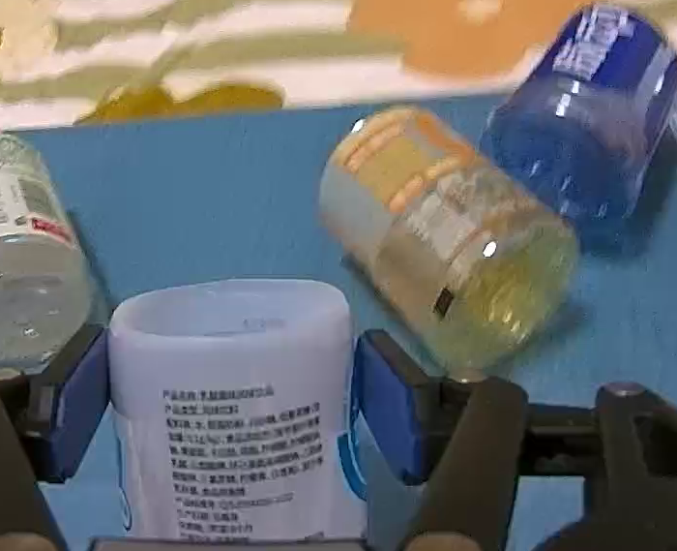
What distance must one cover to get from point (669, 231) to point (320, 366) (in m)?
0.210

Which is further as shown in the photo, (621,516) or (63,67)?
(63,67)

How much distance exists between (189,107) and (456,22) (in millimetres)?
305

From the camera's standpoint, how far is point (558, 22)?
71.8 centimetres

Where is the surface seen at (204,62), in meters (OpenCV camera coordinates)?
(-0.149, -0.240, 0.779)

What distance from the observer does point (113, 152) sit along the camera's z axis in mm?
377

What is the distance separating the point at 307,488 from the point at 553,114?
173 millimetres

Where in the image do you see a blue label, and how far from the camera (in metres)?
(620, 56), 0.259 metres

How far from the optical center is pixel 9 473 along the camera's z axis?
7.1 centimetres

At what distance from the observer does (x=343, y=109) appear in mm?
371

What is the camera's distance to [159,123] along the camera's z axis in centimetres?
39.1

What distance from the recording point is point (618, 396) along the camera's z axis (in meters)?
0.092

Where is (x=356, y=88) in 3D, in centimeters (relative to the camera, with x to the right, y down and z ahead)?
(2.0, -18.4, 70.0)

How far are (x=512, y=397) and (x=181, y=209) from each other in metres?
0.262

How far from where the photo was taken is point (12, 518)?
63mm

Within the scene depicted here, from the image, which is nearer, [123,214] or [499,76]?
[123,214]

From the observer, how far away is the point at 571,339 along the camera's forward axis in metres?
0.253

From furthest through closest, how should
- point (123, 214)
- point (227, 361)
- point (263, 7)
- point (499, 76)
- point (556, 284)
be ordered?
1. point (263, 7)
2. point (499, 76)
3. point (123, 214)
4. point (556, 284)
5. point (227, 361)
